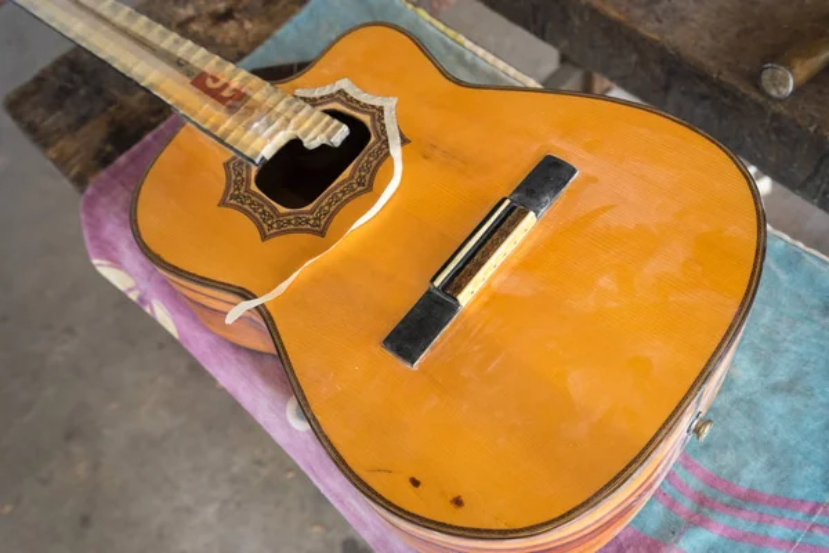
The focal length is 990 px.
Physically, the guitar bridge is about 7.0 inches in length.
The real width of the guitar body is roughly 12.6 inches.
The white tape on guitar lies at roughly 28.8 inches from the camera.
